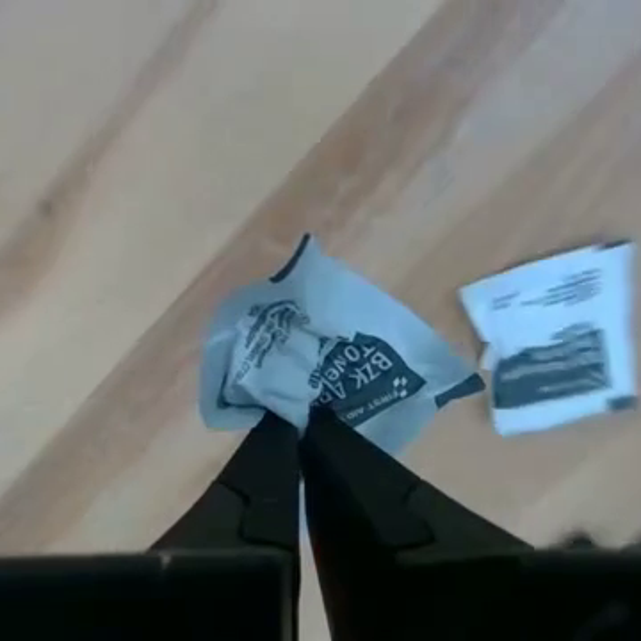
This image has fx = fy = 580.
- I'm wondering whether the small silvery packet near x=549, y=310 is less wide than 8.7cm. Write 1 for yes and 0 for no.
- 1
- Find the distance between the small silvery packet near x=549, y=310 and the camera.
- Roughly 16.3cm
